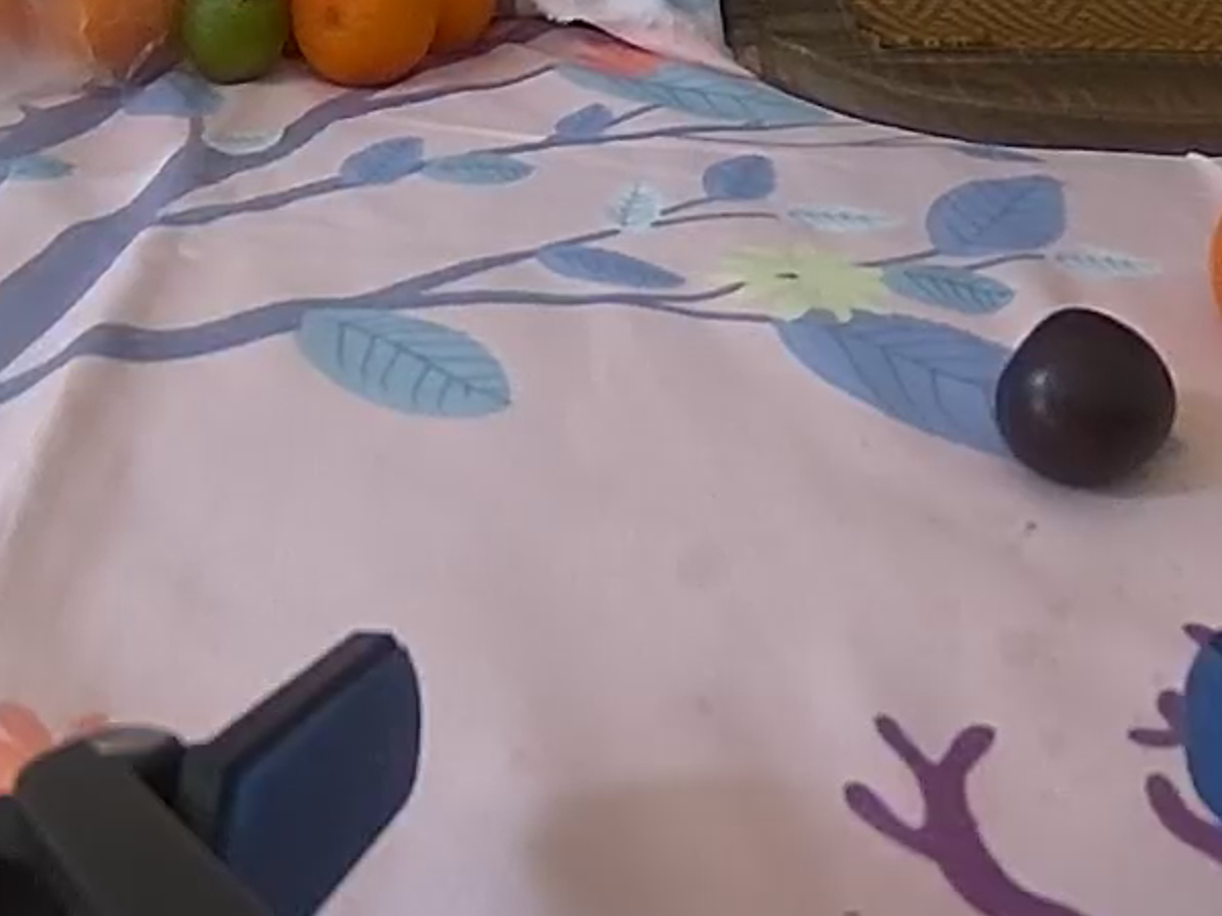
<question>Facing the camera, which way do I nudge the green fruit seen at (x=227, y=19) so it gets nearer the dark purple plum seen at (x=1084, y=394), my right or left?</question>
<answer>left</answer>
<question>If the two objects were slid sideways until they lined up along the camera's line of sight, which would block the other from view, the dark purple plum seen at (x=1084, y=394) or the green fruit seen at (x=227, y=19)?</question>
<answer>the dark purple plum</answer>
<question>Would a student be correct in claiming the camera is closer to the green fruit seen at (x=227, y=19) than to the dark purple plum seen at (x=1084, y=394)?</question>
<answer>no</answer>
